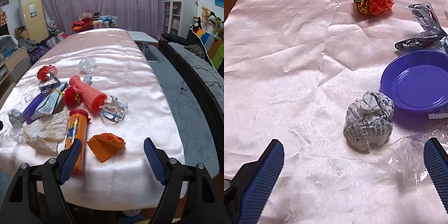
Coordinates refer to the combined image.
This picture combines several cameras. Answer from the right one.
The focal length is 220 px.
In camera coordinates, the crumpled grey paper ball seen at (369, 120) has a depth of 155mm.
The crumpled grey paper ball seen at (369, 120) has a width of 36mm.
